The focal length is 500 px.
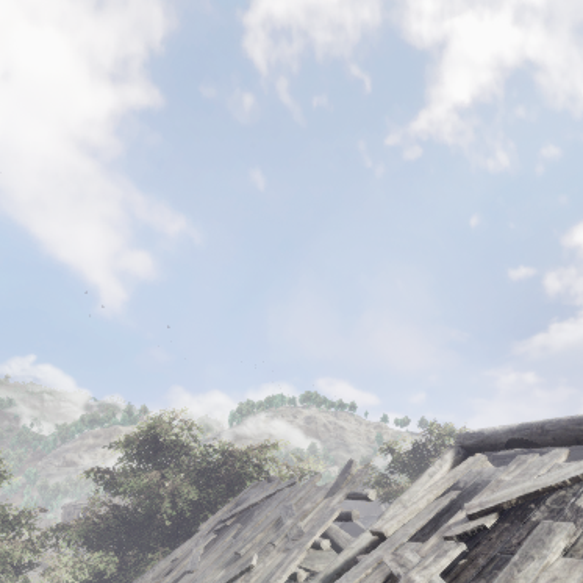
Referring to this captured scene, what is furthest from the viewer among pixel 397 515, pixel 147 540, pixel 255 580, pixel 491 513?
pixel 147 540

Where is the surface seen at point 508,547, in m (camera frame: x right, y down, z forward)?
(2.32, 2.78, 4.72)

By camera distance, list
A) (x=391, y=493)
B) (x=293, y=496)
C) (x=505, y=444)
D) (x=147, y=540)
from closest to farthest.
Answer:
(x=505, y=444) < (x=293, y=496) < (x=147, y=540) < (x=391, y=493)

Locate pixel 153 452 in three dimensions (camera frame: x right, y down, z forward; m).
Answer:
(-5.73, 7.12, 21.33)

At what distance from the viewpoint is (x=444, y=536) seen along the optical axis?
17.8 feet

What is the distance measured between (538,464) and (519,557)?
235cm

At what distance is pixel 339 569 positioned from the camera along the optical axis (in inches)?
274

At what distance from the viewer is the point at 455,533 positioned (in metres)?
5.35

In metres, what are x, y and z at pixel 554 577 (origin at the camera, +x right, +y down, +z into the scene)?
(2.32, 2.56, 3.81)

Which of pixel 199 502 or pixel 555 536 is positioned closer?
pixel 555 536

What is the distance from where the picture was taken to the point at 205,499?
19437mm

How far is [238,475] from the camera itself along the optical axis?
71.1 ft

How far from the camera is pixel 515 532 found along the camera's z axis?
496 cm

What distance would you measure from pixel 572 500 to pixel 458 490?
6.98ft

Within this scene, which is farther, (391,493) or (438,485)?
(391,493)

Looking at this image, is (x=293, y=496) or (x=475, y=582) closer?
(x=475, y=582)

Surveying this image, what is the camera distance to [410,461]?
2916 centimetres

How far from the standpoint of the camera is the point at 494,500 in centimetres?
557

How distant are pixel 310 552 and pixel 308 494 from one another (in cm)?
567

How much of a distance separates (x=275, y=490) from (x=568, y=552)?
10.8 m

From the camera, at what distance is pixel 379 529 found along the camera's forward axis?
21.7 feet

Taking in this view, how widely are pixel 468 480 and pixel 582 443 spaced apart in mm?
1768

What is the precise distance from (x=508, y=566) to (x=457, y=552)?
2.83 ft
